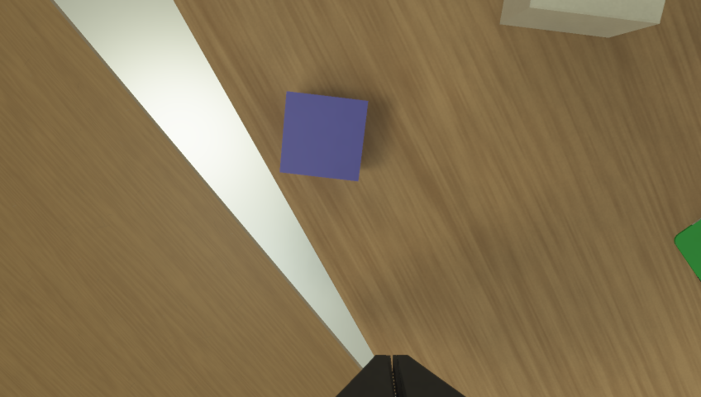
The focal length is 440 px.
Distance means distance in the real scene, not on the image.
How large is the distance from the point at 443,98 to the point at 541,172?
2.02 inches

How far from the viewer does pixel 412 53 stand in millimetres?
170

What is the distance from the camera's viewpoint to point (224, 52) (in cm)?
17.0

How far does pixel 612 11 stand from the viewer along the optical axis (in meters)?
0.139

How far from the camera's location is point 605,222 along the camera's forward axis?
7.24 inches

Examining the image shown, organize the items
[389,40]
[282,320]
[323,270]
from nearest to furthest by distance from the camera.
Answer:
[389,40] < [323,270] < [282,320]

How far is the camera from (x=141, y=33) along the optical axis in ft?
0.561

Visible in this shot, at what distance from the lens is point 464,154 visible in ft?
0.585

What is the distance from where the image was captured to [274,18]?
0.168 metres

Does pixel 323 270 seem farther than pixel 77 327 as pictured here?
No

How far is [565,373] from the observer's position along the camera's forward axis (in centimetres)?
19.8

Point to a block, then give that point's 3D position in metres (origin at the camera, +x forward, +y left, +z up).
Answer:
(322, 136), at (0.149, 0.009, 0.021)

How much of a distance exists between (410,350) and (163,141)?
2.573 feet

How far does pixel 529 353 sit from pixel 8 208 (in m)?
1.030

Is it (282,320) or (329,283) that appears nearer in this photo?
(329,283)

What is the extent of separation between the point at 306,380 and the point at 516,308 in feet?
2.816

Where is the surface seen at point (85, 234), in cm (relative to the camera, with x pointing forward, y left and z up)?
(89.0, 54.0, -7.3)

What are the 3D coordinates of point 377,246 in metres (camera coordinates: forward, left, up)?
(0.186, -0.011, -0.020)
